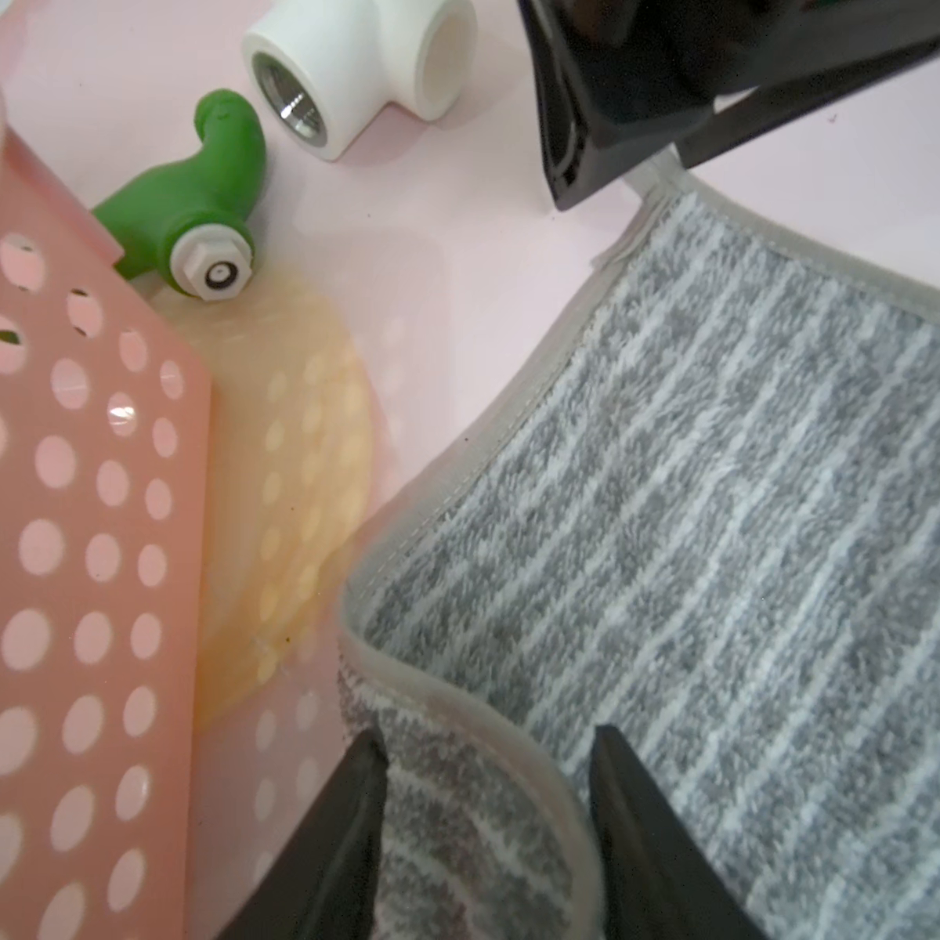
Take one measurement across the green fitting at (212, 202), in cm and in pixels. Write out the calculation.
Actual span ≈ 5.3 cm
Opposite edges: (146, 271), (266, 147)
Span in the image = √((266 - 146)² + (271 - 147)²) = 173 px
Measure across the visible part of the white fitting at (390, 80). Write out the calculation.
Actual span ≈ 6.8 cm
Opposite edges: (254, 80), (466, 80)
Span in the image = 466 - 254 = 212 px
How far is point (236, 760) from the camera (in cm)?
13.0
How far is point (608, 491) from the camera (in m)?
0.14
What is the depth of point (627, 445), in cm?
14.2
